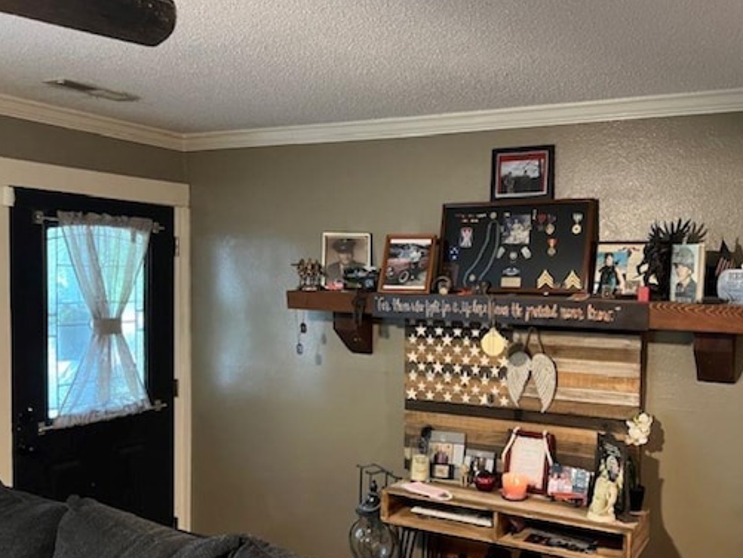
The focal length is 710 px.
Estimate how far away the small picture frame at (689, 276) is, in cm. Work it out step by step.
Edges: (688, 243), (686, 303)
Actual size: about 22.3 cm
Size in pixels = sqrt((688 - 686)^2 + (303 - 243)^2) = 60 px
Depth = focal length * actual size / size in pixels = 710 * 22.3 / 60 = 263.9 cm
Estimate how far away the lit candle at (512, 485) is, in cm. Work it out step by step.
Edges: (514, 472), (514, 501)
Actual size: about 11.7 cm
Size in pixels = 501 - 472 = 29 px
Depth = focal length * actual size / size in pixels = 710 * 11.7 / 29 = 286.4 cm
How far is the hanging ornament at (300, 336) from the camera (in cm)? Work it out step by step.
Edges: (304, 311), (299, 356)
Actual size: about 23.2 cm
Size in pixels = sqrt((304 - 299)^2 + (356 - 311)^2) = 45 px
Depth = focal length * actual size / size in pixels = 710 * 23.2 / 45 = 366.0 cm
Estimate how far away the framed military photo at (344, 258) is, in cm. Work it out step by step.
Edges: (335, 232), (335, 287)
Actual size: about 27.4 cm
Size in pixels = 287 - 232 = 55 px
Depth = focal length * actual size / size in pixels = 710 * 27.4 / 55 = 353.7 cm
